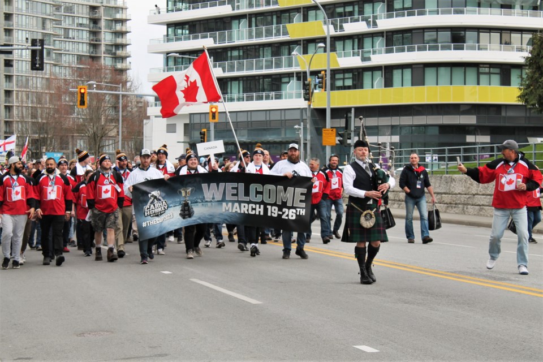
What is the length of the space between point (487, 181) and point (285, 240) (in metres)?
4.01

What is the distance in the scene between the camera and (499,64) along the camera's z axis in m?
58.1

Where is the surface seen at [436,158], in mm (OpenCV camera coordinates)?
(6792, -944, 30969)

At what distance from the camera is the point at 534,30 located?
58.1 metres

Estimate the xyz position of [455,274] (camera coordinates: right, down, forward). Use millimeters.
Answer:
(2916, 1483, 11906)

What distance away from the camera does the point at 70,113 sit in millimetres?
78188

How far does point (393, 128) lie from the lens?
2355 inches

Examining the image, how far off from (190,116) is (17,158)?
2341 inches

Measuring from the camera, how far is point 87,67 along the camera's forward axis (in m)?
77.4

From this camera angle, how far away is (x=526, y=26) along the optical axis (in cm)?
5728

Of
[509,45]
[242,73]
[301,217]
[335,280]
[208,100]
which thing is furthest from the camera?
[242,73]

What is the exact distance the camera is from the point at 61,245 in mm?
13586

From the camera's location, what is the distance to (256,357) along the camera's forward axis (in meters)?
6.65

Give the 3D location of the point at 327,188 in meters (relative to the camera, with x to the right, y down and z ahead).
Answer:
(1.32, 0.18, 17.77)

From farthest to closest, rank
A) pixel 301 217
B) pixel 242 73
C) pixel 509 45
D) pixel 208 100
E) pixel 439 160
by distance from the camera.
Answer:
pixel 242 73, pixel 509 45, pixel 439 160, pixel 208 100, pixel 301 217

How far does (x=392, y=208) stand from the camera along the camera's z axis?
3272 centimetres

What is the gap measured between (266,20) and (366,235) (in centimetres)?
5868

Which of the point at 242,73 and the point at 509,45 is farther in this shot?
the point at 242,73

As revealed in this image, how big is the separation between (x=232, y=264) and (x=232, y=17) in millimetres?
58702

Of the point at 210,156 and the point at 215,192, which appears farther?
the point at 210,156

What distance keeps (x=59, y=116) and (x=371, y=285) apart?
71.2 metres

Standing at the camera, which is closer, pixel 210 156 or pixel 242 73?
pixel 210 156

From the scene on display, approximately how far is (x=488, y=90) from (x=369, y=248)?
4980 centimetres
